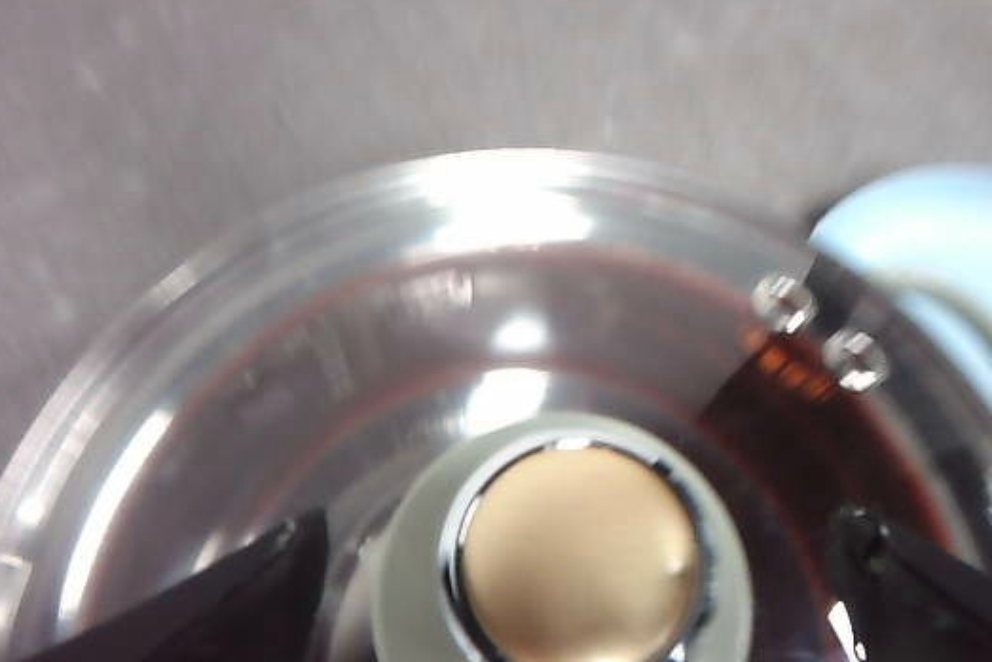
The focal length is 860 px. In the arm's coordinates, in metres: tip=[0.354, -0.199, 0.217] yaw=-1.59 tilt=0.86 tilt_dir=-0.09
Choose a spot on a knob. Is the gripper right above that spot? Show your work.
Knob: pixel (564, 609)
Spot straight below the gripper: (576, 553)
Offset right in the image ≈ -0.002 m
Offset up in the image ≈ -0.009 m
Image right, in the arm's axes = (cos(yaw), sin(yaw)) = (cos(-1.59), sin(-1.59)) = (-0.019, -1.000)
Image up, in the arm's axes = (-sin(yaw), cos(yaw)) = (1.000, -0.019)
Move = offset right * image right + offset up * image up = -0.002 * (-0.019, -1.000) + (-0.009) * (1.000, -0.019) = (-0.009, 0.002) m
Target = tip + move = (0.354, -0.199) + (-0.009, 0.002) = (0.345, -0.197) m
Length of the move = sqrt((-0.009)^2 + 0.002^2) = 0.009 m
Lined up (within 0.02 m)? 0.009 < 0.02, so yes
